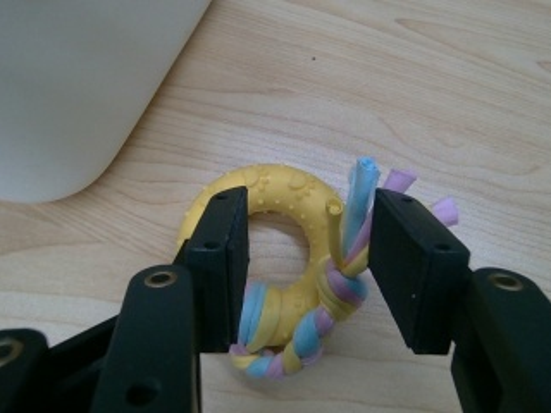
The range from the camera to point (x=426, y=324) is 7.9 centimeters.
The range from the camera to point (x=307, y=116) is 17.6 centimeters.
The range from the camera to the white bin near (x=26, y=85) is 10.0 centimeters.
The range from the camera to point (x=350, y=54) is 18.9 centimeters.
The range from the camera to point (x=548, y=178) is 17.0 centimeters.
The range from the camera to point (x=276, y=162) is 16.8 centimeters.
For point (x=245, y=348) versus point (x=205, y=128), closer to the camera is point (x=245, y=348).
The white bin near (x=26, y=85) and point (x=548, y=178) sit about 20.6 centimeters from each other.
